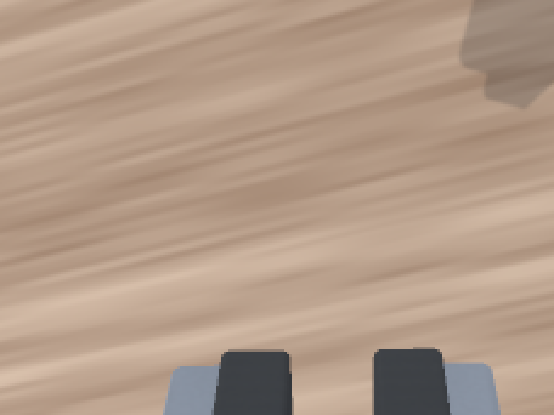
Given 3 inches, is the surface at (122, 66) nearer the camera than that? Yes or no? no
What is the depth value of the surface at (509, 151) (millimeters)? 142 millimeters
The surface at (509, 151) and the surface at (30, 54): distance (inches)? 3.0 inches
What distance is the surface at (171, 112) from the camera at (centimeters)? 15.3 centimeters
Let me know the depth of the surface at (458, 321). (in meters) 0.148 meters
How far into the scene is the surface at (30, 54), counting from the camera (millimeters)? 157 millimeters
